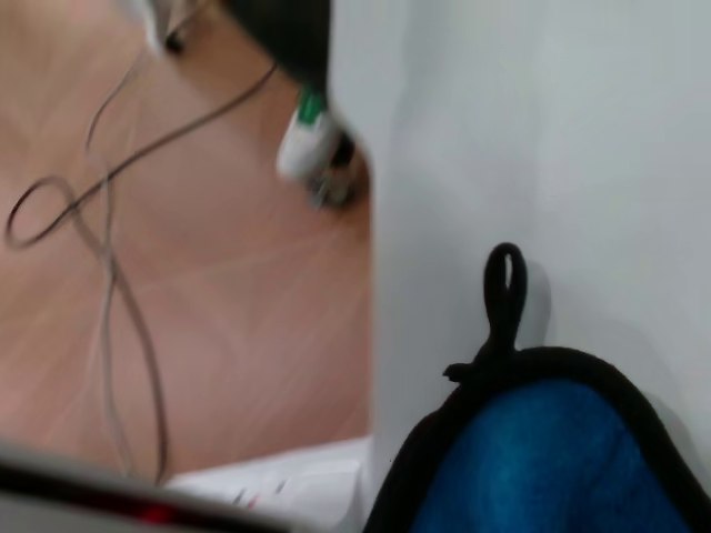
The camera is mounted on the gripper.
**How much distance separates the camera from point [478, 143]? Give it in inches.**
9.9 inches

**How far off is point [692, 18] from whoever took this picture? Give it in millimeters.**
230 millimeters

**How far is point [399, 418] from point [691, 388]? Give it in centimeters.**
8.9 centimeters

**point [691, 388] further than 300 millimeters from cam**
No

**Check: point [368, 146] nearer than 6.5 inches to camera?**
No

